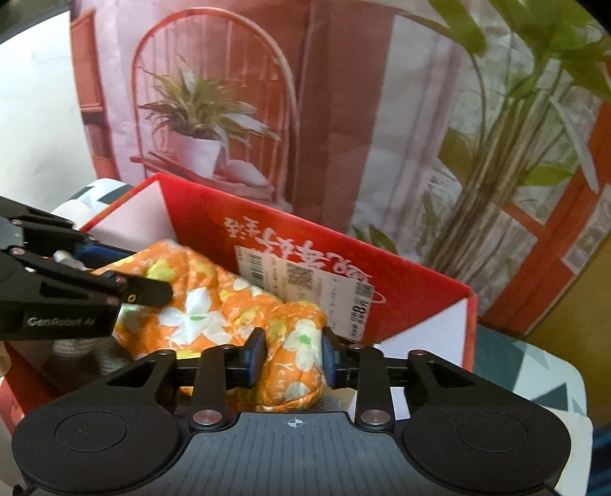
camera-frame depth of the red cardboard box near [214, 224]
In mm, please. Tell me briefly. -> Its depth is about 261mm.
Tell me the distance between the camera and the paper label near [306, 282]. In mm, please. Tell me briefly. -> I'd estimate 251mm.
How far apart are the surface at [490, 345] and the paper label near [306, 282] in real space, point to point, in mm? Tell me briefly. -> Close to 271mm.
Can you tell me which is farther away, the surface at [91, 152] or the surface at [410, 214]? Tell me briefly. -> Farther: the surface at [91, 152]
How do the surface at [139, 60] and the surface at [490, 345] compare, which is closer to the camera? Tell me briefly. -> Should be the surface at [490, 345].
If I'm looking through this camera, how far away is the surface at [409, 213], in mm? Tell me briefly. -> It's about 401mm away.
